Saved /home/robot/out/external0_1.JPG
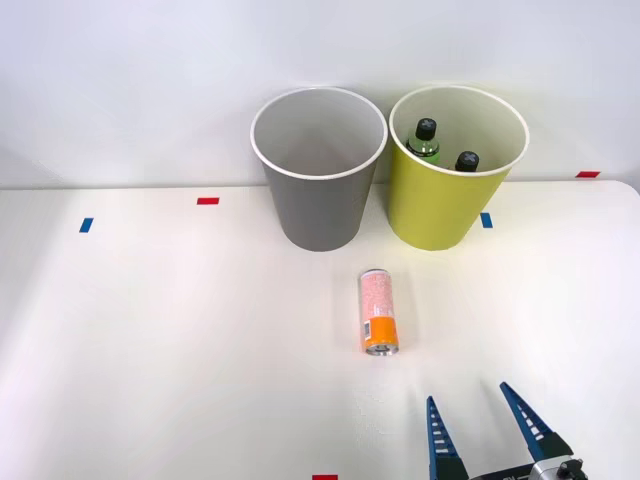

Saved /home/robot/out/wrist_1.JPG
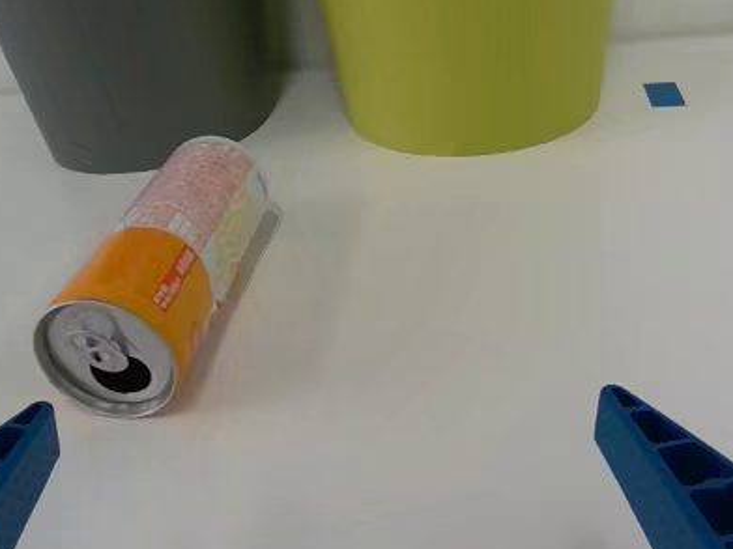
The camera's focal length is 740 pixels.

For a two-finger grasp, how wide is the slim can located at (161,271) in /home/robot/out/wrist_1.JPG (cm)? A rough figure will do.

It measures about 5 cm.

